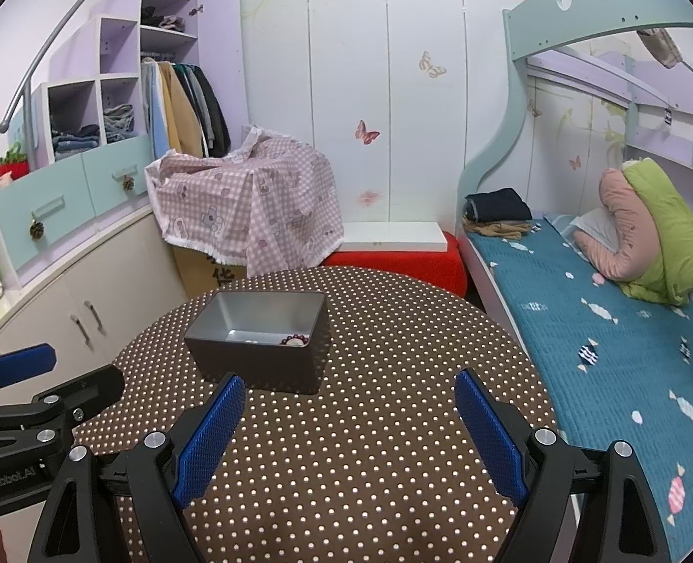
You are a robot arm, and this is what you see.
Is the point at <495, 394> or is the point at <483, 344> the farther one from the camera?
the point at <483, 344>

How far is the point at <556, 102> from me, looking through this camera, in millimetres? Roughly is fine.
1179 millimetres

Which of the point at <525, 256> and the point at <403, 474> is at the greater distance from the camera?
the point at <525, 256>

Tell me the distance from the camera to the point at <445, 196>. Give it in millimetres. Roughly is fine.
1605 millimetres

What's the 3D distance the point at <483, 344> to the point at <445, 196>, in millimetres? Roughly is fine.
1424 millimetres

